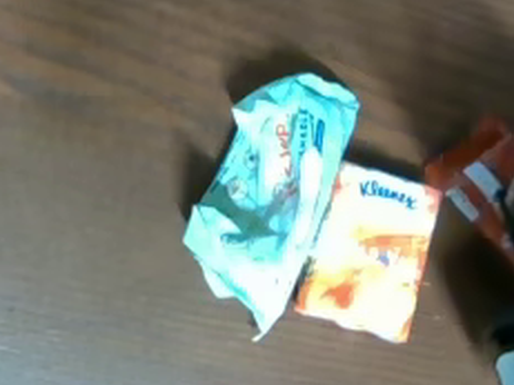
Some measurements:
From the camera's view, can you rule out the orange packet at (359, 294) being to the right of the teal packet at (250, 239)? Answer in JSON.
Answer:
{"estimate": "no"}
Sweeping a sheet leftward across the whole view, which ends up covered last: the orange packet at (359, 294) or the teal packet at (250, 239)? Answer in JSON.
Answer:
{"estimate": "the teal packet"}
